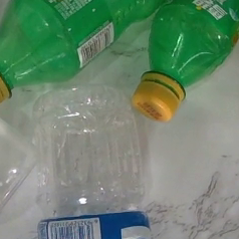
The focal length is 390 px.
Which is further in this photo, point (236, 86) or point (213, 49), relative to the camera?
point (236, 86)

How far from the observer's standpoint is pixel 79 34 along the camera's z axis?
0.231 m

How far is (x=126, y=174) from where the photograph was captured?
9.30 inches

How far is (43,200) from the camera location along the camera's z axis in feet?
0.772

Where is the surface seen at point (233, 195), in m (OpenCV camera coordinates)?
(0.085, 0.057, 0.300)

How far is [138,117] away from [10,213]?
0.113 metres

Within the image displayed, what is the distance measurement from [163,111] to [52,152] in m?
0.077

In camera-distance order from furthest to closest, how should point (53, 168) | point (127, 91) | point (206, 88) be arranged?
point (206, 88), point (127, 91), point (53, 168)

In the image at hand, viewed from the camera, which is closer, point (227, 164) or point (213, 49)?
point (213, 49)

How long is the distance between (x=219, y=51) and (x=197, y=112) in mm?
56

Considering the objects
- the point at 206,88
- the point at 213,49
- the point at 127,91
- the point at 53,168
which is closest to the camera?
the point at 53,168

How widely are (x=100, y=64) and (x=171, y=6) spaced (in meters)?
0.064

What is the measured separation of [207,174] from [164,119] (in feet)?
0.202

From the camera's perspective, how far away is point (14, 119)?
0.260 metres

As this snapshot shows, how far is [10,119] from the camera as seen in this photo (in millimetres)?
259

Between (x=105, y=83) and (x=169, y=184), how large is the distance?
8.7 cm

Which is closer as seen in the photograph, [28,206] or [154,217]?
[28,206]

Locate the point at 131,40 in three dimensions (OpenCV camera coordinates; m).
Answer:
(0.008, -0.060, 0.304)

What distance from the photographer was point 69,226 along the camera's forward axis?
0.200 meters

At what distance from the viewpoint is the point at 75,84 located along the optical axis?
28.0cm

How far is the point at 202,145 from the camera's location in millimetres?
303

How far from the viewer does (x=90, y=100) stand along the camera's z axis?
236 millimetres

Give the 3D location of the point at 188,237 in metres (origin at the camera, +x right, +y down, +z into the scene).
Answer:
(0.048, 0.084, 0.279)
